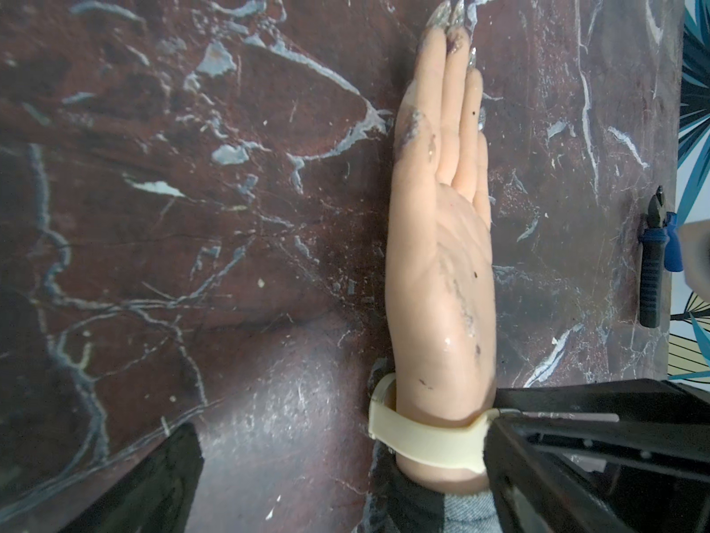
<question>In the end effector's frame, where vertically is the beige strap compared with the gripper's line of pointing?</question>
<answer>down: 3.0 cm</answer>
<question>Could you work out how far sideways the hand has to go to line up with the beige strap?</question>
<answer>right: 4.0 cm</answer>
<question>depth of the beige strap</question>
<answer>12.4 cm</answer>
